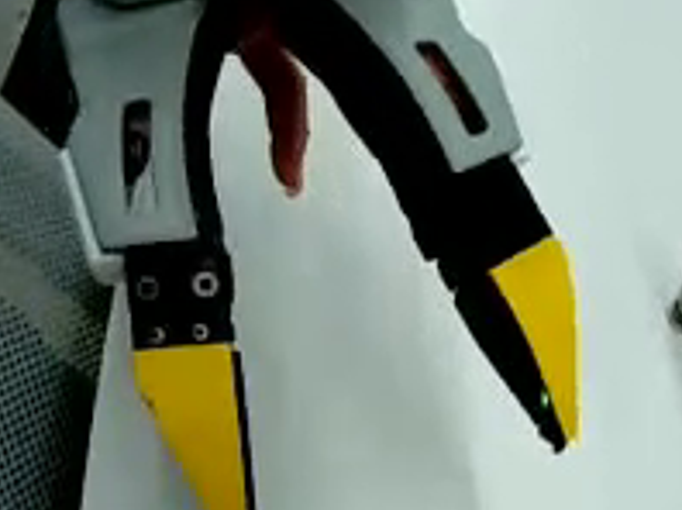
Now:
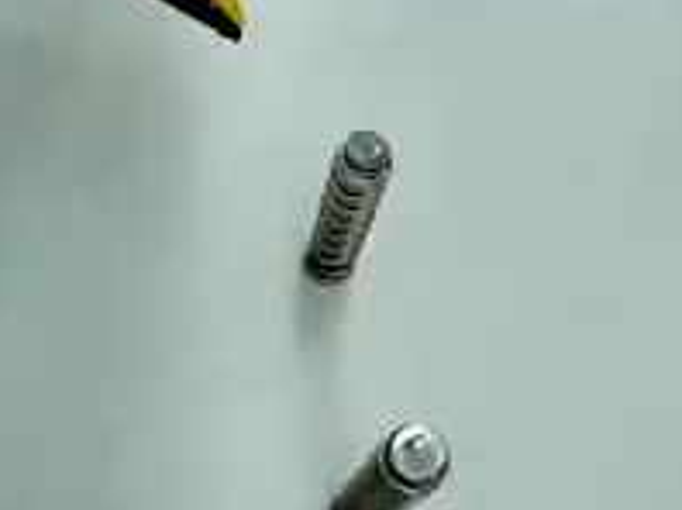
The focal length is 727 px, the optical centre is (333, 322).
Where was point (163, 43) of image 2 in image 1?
hidden
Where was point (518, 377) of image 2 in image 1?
out of view
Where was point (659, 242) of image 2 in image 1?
out of view
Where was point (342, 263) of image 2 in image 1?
out of view
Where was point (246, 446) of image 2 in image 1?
[653, 471]
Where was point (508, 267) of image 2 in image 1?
out of view
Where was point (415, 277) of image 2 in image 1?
out of view
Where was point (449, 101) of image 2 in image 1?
out of view
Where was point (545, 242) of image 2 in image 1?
out of view
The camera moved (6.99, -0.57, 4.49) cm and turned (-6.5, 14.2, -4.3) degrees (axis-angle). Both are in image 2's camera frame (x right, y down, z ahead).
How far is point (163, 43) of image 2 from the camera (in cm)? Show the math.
Match in image 1: hidden, so can't triangulate
Depth ≈ 26.5 cm
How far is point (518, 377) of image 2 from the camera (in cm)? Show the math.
Match in image 1: out of view, so can't triangulate
Depth ≈ 22.7 cm
